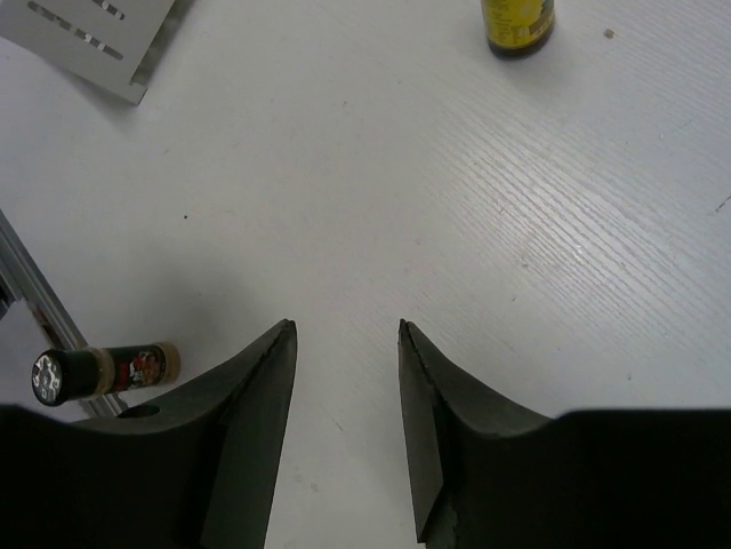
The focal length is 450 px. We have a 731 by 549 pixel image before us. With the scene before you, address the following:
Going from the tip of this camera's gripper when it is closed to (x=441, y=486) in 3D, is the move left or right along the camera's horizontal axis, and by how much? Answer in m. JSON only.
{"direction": "right", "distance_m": 0.018}

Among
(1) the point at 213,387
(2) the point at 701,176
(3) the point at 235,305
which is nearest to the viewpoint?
(1) the point at 213,387

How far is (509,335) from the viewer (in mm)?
298

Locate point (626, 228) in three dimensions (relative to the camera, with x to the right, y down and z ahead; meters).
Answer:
(0.162, -0.033, 0.275)

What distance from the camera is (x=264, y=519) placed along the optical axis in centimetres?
10.7

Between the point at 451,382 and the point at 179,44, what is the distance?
464 millimetres

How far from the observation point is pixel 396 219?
0.33 meters

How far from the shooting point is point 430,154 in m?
0.33

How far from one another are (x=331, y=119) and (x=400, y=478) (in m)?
0.28

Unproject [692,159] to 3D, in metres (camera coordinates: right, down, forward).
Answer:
(0.195, -0.073, 0.264)

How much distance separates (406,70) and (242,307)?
0.757ft

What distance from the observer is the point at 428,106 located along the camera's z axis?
0.33m

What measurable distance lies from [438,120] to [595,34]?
11.3cm

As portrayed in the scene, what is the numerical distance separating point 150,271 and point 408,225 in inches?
10.15

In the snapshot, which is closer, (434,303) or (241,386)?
(241,386)

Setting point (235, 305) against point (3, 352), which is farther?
point (3, 352)

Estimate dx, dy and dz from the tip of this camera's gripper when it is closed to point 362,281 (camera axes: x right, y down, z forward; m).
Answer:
(0.004, -0.016, 0.191)

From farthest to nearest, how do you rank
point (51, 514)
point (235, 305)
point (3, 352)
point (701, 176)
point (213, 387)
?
point (3, 352) → point (235, 305) → point (701, 176) → point (213, 387) → point (51, 514)

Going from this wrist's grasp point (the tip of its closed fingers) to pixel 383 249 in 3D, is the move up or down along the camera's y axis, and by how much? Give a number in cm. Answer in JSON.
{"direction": "up", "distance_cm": 4.0}

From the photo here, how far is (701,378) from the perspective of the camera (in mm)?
256

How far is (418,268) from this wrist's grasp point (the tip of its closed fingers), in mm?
183

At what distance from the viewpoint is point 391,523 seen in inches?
12.62

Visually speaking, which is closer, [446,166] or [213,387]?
[213,387]

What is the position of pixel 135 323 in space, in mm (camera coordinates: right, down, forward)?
(-222, 40, 428)

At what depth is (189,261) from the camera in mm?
407

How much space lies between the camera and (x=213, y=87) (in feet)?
1.34

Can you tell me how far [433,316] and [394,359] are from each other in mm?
43
